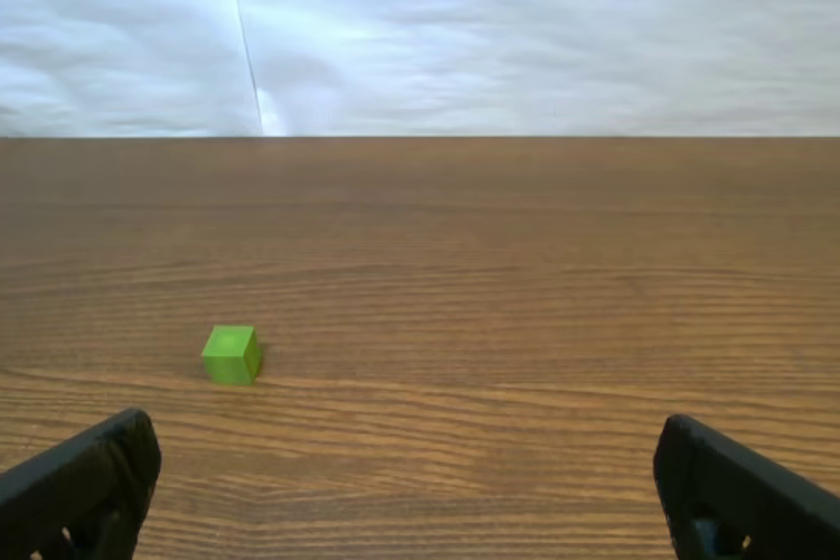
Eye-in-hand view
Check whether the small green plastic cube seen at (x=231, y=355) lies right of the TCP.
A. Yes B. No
B
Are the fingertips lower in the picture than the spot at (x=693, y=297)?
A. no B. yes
B
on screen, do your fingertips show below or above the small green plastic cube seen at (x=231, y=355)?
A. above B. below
B
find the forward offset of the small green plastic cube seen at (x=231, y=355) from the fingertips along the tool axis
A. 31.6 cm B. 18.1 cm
B
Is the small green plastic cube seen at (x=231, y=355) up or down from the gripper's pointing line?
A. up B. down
B
